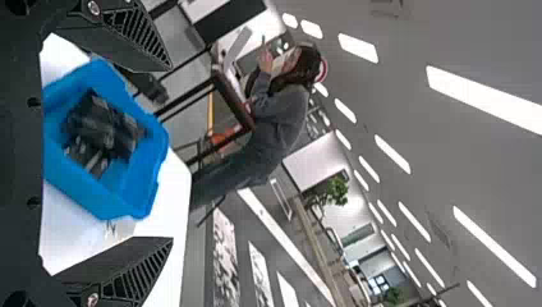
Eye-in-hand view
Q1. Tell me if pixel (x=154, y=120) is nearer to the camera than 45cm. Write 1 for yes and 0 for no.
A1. 0

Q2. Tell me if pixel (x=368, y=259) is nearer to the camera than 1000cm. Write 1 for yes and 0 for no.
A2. 1

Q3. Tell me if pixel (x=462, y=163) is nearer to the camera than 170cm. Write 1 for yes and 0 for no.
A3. 0

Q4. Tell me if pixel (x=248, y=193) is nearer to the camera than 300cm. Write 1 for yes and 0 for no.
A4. 0

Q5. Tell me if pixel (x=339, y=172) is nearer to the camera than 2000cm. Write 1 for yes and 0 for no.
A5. 1

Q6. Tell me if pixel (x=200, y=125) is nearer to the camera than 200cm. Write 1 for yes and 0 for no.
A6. 0

